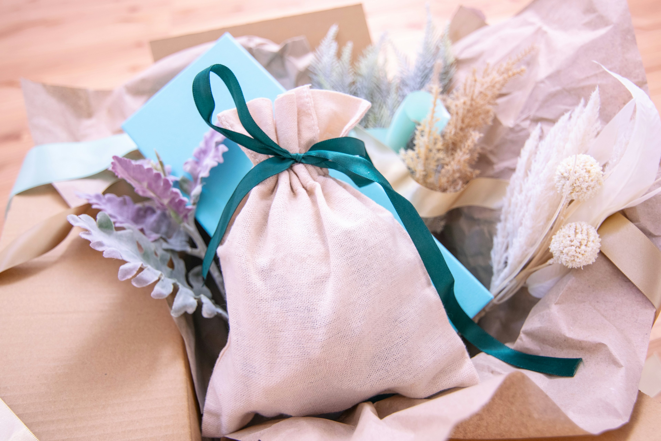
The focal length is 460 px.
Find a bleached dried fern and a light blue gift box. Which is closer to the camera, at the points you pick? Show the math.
Bleached dried fern: at (539, 195), depth ≈ 22.6 cm
Light blue gift box: at (188, 131), depth ≈ 27.1 cm
Depths: 22.6 < 27.1
Answer: bleached dried fern
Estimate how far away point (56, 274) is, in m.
0.246
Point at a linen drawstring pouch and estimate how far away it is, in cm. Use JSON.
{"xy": [327, 273], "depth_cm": 20.5}
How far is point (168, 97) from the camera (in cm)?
27.3
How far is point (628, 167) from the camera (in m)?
0.213
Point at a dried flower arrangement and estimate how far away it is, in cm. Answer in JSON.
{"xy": [157, 227], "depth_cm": 26.2}
